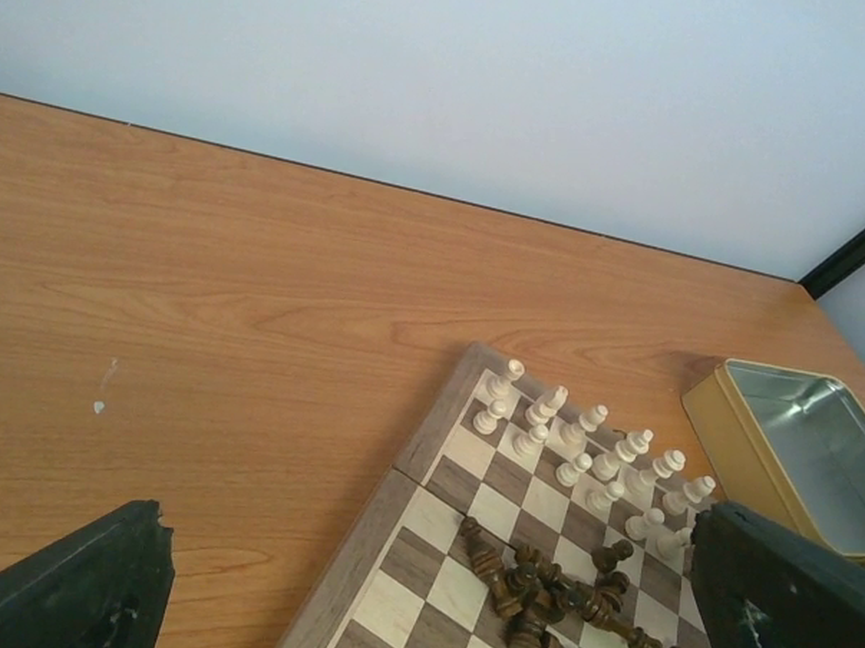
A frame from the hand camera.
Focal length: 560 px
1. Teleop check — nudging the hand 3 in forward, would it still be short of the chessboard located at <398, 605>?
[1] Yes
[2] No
[1]
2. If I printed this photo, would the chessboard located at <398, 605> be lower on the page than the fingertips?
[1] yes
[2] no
[1]
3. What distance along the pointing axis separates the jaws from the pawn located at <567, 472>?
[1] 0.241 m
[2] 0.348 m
[1]
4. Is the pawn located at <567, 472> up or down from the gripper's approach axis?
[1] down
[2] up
[1]
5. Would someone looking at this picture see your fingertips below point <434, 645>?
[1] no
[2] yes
[1]
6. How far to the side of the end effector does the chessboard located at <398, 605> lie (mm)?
Left 17 mm.
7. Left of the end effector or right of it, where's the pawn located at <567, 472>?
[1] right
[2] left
[1]
